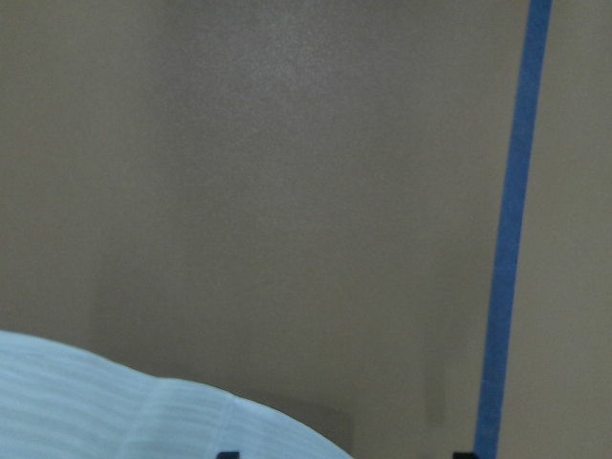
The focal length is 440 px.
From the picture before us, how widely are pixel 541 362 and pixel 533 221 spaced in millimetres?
57

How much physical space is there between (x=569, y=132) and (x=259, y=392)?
163 millimetres

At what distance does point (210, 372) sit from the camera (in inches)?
6.24

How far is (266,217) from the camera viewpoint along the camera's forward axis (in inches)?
6.47

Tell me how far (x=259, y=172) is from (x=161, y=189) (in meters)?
0.036

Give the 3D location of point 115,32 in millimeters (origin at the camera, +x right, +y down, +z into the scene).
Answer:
(-70, -71, 160)

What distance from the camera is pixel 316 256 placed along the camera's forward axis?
0.166m

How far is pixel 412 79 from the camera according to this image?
0.176 m

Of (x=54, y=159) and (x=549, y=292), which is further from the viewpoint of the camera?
(x=549, y=292)

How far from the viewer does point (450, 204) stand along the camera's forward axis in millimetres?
175

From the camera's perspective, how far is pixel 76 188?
155mm

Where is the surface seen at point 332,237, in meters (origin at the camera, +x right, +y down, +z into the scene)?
(0.010, 0.004, 0.168)

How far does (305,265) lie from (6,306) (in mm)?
104

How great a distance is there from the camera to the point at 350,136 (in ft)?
0.560

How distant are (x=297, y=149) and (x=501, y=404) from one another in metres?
0.128

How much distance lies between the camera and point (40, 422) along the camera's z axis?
0.482 ft

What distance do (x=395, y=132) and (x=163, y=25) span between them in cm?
9.6

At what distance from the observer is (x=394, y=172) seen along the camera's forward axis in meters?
0.173

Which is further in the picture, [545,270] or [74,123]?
[545,270]

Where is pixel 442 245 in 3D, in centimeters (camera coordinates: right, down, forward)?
(5.3, 0.7, 17.4)
